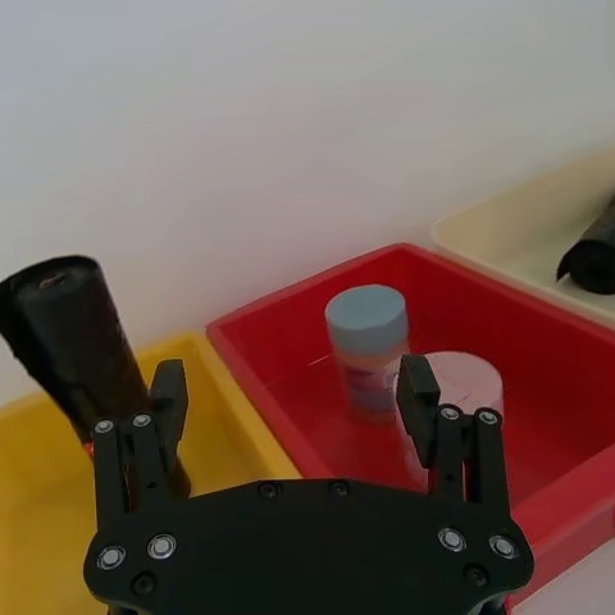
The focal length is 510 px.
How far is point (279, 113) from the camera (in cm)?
36.3
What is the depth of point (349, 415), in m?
0.347
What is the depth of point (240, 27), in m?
0.328
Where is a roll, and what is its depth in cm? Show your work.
Position in the image: (73, 338)
Opposite edges: (32, 376), (119, 318)
Apparent span = sqrt((119 - 32)^2 + (376 - 318)^2) = 105 px
Physical span ≈ 5.0 cm
Distance = focal length * physical span / apparent span = 510 * 5.0 / 105 = 24.3 cm
